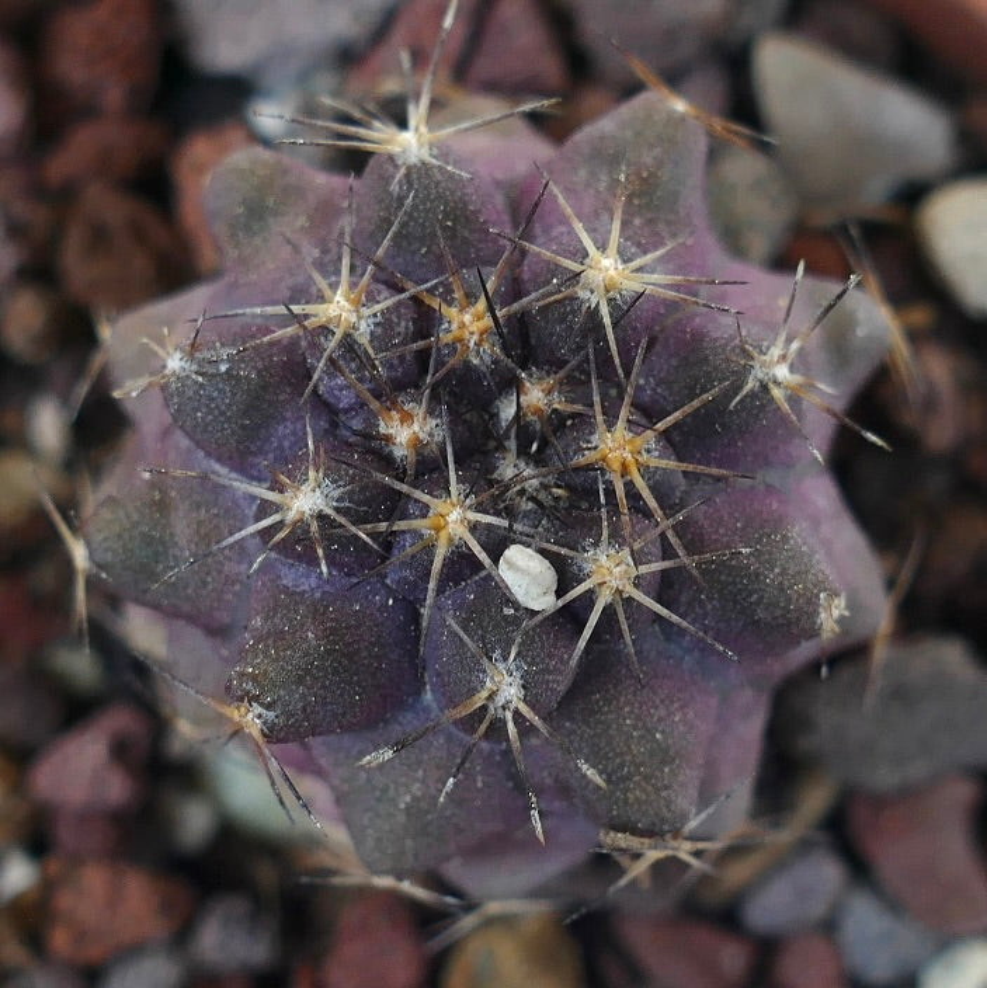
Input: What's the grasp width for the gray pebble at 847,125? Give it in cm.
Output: 1.2 cm
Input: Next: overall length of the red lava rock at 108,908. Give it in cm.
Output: 1.1 cm
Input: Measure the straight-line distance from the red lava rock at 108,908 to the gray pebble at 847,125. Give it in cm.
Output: 8.3 cm
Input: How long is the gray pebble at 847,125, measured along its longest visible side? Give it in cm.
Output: 1.7 cm
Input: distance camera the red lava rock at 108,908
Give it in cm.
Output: 13.3 cm
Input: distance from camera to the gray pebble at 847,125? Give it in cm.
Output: 13.6 cm
